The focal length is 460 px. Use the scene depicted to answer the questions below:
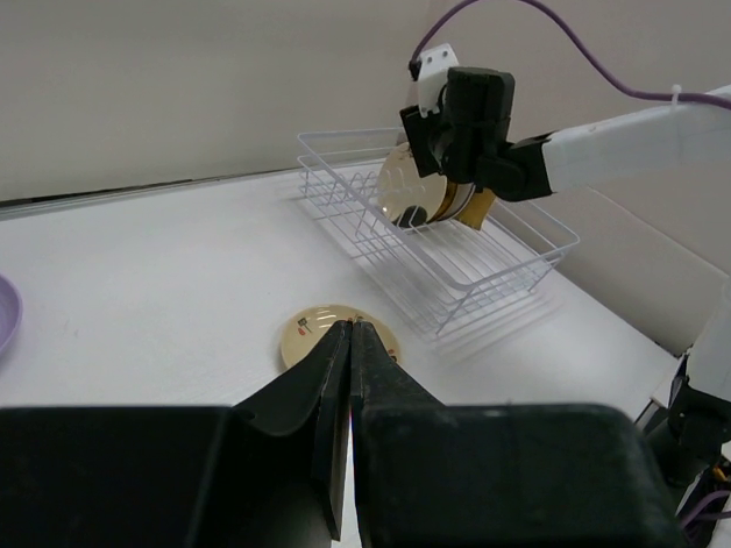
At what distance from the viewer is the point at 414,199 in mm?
803

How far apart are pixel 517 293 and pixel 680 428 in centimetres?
32.3

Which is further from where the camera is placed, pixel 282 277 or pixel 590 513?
pixel 282 277

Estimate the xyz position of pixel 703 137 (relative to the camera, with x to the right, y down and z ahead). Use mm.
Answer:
(287, -116, 381)

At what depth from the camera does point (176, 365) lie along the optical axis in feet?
1.645

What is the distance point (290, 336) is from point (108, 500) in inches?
21.39

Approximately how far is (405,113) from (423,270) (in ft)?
0.861

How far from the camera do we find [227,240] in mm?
687

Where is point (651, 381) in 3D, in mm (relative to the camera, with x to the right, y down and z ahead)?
(440, 165, 690)

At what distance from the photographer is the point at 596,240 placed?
33.31 inches

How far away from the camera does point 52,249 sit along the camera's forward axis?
0.584m

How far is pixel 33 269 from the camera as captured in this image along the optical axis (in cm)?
55.3

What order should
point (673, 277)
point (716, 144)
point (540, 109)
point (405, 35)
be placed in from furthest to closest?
point (405, 35) → point (540, 109) → point (673, 277) → point (716, 144)

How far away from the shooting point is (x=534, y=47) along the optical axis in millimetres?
822

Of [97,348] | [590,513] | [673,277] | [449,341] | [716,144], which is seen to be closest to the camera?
[590,513]

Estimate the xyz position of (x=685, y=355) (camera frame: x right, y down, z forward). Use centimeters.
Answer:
(36.7, 9.3, 51.4)

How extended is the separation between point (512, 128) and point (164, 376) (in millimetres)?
766

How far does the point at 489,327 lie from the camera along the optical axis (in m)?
0.691

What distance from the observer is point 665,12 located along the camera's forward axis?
2.191 ft

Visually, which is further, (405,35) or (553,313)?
(405,35)

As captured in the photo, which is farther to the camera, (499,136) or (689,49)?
(689,49)

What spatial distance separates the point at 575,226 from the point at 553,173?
46.3 cm

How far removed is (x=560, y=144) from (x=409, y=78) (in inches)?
26.08
